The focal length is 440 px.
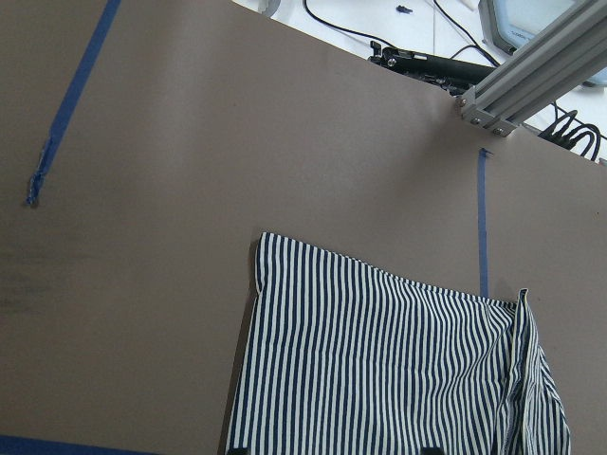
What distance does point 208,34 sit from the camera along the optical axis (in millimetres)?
406

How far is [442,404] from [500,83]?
32.1 cm

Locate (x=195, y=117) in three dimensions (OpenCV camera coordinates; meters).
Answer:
(-0.092, -0.096, 0.373)

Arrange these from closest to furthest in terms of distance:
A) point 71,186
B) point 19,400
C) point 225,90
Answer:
point 19,400 → point 71,186 → point 225,90

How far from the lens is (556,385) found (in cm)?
43.1

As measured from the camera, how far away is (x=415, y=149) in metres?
0.461

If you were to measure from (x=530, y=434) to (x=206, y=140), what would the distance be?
15.16 inches

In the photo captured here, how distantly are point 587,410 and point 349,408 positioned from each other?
26.8cm

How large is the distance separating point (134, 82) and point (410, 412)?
35.1 centimetres

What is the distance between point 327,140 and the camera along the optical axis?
0.420 meters

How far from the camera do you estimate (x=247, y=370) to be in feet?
1.054

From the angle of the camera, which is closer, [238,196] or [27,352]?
[27,352]

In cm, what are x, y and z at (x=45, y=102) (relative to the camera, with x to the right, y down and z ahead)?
(-19.3, -9.5, 32.8)

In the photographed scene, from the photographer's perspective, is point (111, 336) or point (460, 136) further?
point (460, 136)

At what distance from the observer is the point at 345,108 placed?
0.442m

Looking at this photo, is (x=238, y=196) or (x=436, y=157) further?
(x=436, y=157)

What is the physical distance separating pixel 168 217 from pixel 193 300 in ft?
0.219

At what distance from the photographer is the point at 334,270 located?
0.374m

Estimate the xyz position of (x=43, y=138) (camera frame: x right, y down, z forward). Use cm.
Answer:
(-18.9, -6.6, 31.9)

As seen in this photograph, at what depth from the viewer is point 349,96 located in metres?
0.450

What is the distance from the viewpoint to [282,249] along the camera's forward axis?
36.3 cm

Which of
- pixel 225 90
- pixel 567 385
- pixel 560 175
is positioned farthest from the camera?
pixel 560 175

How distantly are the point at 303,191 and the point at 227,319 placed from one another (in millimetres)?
132
